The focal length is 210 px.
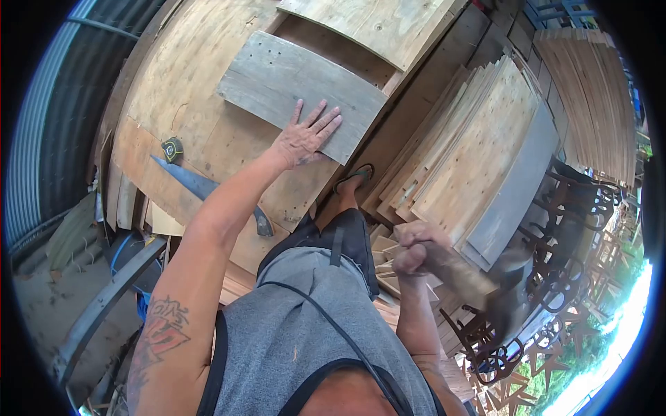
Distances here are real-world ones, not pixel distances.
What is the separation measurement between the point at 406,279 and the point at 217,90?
598mm

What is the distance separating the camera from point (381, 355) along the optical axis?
19.9 centimetres

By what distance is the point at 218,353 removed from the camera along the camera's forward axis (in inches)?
5.89

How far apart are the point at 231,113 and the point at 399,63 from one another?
0.47 metres

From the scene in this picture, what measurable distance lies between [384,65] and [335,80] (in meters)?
0.17

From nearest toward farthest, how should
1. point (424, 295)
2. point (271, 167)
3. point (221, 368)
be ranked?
point (221, 368) < point (424, 295) < point (271, 167)

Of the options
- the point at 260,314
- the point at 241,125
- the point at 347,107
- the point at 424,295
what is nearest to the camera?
the point at 260,314

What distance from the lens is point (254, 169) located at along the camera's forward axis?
0.36 meters

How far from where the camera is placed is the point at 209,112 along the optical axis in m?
0.49

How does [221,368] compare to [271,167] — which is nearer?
[221,368]

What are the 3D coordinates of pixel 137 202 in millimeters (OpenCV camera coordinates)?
(-1542, -61, 1162)

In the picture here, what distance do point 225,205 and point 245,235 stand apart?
350mm

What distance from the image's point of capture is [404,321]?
0.36 metres

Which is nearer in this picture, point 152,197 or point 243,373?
point 243,373

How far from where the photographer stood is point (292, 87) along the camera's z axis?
0.44 metres

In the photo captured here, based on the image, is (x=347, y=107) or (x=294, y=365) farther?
(x=347, y=107)

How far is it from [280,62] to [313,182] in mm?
338

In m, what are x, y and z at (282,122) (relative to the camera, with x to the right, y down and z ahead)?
(-0.118, -0.207, 0.466)

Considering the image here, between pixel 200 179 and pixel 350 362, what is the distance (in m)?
0.61

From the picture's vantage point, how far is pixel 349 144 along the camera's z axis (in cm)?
48.2

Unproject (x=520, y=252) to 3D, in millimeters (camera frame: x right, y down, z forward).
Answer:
(1915, 427, 1495)

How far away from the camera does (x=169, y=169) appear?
0.53 metres

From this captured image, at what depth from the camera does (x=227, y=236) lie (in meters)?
0.28
